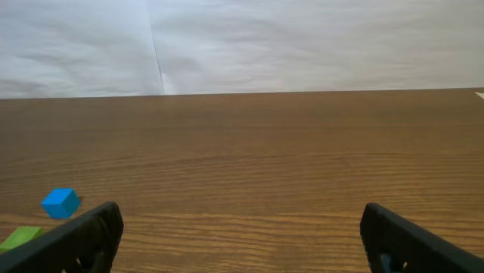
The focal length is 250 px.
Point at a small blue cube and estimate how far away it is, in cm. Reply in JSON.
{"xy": [61, 203], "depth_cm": 30.5}
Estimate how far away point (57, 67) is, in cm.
61.8
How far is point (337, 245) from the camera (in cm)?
27.0
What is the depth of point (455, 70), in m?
0.58
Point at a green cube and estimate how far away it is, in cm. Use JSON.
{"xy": [24, 233], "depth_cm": 26.2}
